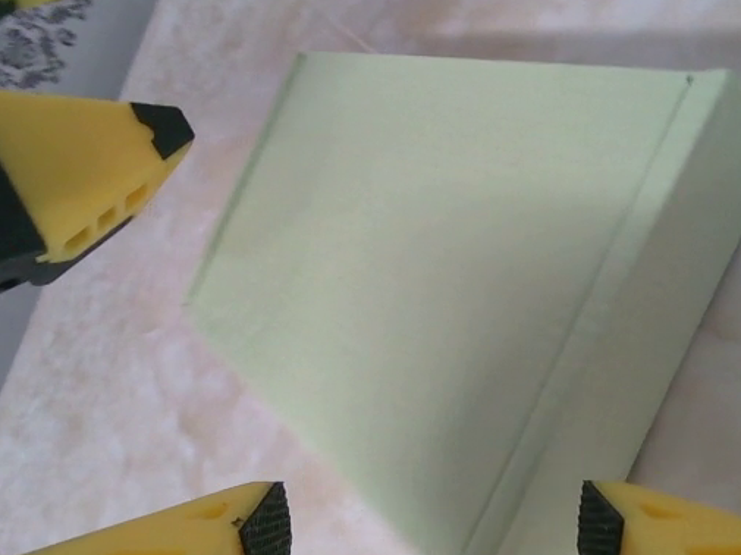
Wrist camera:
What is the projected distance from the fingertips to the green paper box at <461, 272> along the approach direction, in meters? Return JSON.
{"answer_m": 0.045}

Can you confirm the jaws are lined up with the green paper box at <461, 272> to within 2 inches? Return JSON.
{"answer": true}

